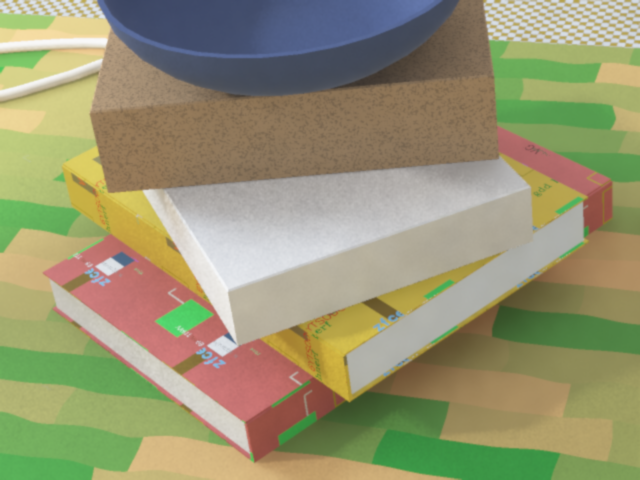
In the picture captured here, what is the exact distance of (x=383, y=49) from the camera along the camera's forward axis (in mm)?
699

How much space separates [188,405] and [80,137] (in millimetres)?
271

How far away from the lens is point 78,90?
1.041 meters

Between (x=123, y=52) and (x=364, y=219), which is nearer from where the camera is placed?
(x=364, y=219)

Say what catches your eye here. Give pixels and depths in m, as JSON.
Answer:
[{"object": "box", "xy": [299, 129], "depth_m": 0.760}]

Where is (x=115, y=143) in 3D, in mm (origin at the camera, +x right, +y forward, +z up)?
(-97, 766, 46)

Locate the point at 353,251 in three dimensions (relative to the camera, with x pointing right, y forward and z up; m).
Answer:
(0.015, 0.728, -0.005)

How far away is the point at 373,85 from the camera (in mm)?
746

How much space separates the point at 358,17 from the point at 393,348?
167mm

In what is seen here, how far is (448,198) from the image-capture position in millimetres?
748

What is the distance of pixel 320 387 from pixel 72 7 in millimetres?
2052

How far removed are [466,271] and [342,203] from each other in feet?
0.217

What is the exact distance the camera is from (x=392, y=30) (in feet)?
2.274

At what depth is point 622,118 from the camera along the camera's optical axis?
0.942m

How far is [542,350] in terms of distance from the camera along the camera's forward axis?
0.786 meters

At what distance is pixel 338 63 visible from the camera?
0.693 metres

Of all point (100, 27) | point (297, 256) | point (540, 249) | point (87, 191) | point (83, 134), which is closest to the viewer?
point (297, 256)

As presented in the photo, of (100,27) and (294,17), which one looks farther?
(100,27)
